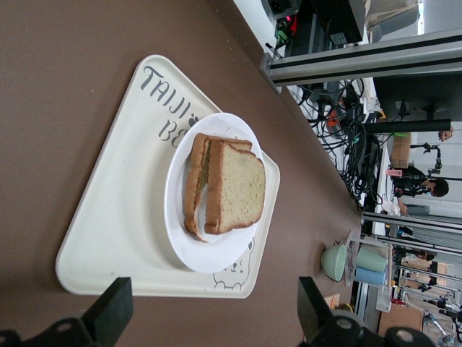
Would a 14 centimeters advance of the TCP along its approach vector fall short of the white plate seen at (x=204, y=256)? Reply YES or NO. YES
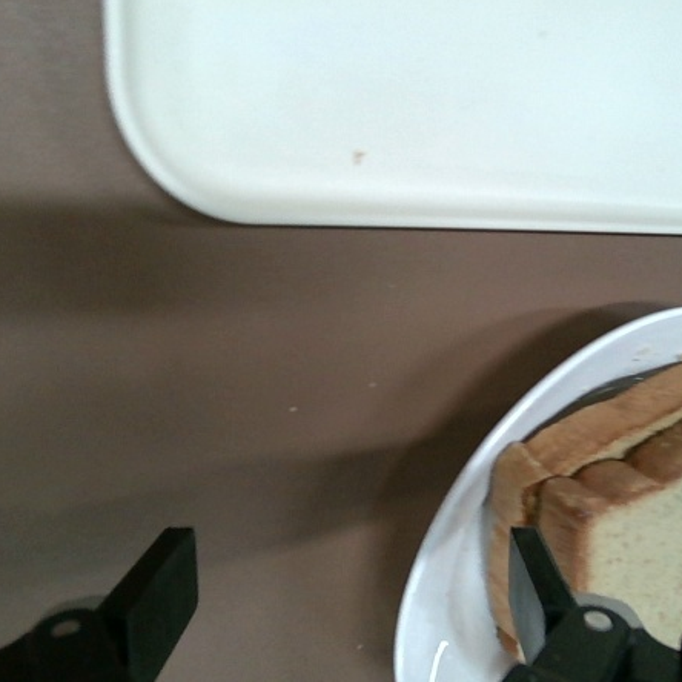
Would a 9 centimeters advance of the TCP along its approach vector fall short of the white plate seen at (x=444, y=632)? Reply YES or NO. NO
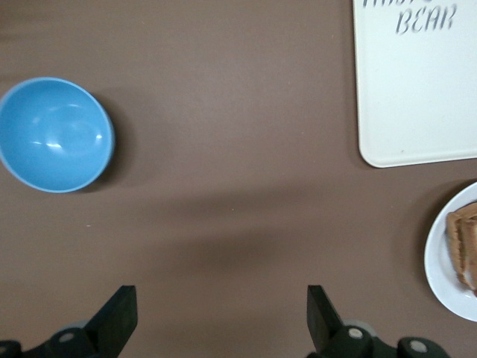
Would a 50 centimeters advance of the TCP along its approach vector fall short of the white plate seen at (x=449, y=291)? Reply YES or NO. NO
